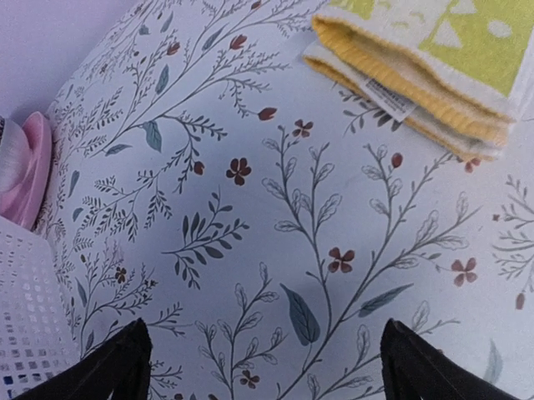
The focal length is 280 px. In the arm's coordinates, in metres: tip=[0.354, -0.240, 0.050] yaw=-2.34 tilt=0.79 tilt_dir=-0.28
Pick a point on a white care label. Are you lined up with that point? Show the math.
White care label: at (395, 104)
Going straight down, the gripper lands at: (306, 316)
Error right in the image ≈ 0.055 m
Error up in the image ≈ 0.102 m
Image right, in the arm's axes = (cos(yaw), sin(yaw)) = (cos(-2.34), sin(-2.34)) = (-0.696, -0.718)
Image up, in the arm's axes = (-sin(yaw), cos(yaw)) = (0.718, -0.696)
Move = error right × image right + error up × image up = 0.055 × (-0.696, -0.718) + 0.102 × (0.718, -0.696) = (0.035, -0.110) m
Target = tip + move = (0.354, -0.240) + (0.035, -0.110) = (0.389, -0.350) m
Distance to move = √(0.035² + (-0.110)²) = 0.115 m
Lined up (within 0.02 m)? 0.115 ≥ 0.02, so no
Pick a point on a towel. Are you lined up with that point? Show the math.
Towel: at (456, 57)
Going straight down, the gripper lands at: (306, 316)
Error right in the image ≈ 0.092 m
Error up in the image ≈ 0.122 m
Image right, in the arm's axes = (cos(yaw), sin(yaw)) = (cos(-2.34), sin(-2.34)) = (-0.696, -0.718)
Image up, in the arm's axes = (-sin(yaw), cos(yaw)) = (0.718, -0.696)
Move = error right × image right + error up × image up = 0.092 × (-0.696, -0.718) + 0.122 × (0.718, -0.696) = (0.024, -0.151) m
Target = tip + move = (0.354, -0.240) + (0.024, -0.151) = (0.378, -0.391) m
Distance to move = √(0.024² + (-0.151)²) = 0.153 m
Lined up (within 0.02 m)? 0.153 ≥ 0.02, so no
